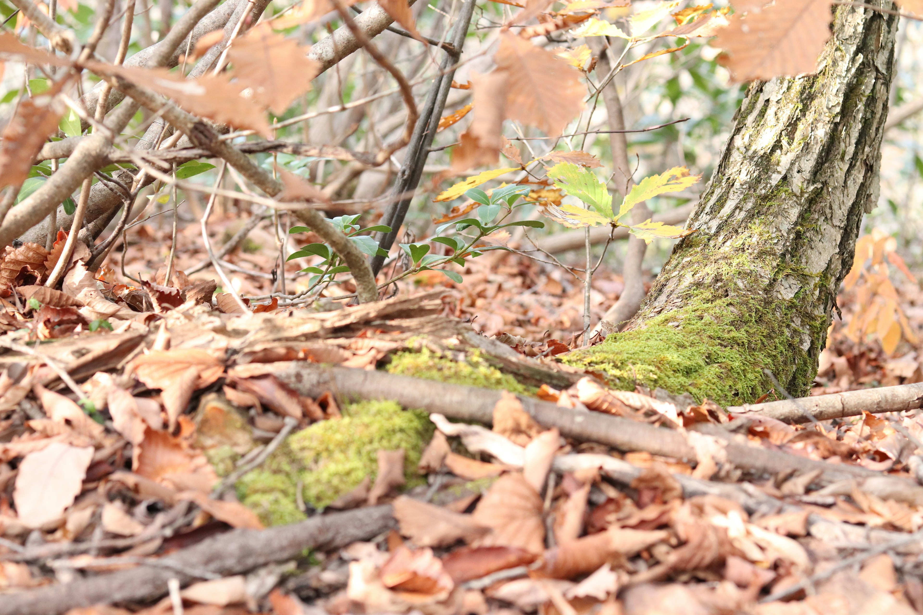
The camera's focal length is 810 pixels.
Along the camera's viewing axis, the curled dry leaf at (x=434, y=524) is 60.3 cm out.
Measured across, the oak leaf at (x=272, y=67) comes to 6.2 cm.
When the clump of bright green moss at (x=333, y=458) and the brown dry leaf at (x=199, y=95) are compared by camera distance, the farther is the clump of bright green moss.
